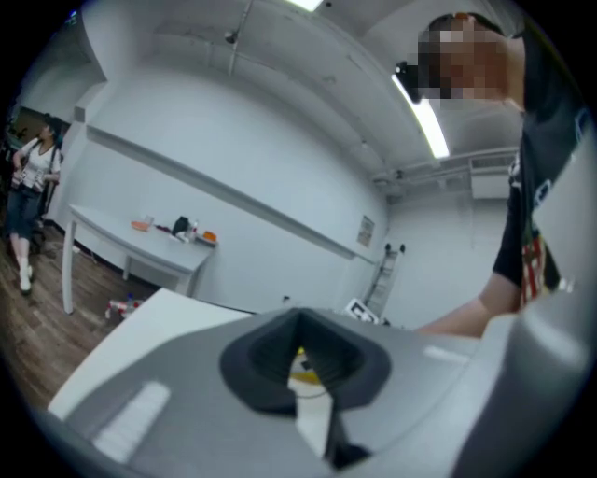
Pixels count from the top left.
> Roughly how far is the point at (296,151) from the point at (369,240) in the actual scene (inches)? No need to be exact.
84
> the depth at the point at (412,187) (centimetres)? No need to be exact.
257
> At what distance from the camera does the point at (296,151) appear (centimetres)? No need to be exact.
181
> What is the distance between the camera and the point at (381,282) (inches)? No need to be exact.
100
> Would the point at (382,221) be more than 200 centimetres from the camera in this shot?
yes
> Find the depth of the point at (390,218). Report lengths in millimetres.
2950
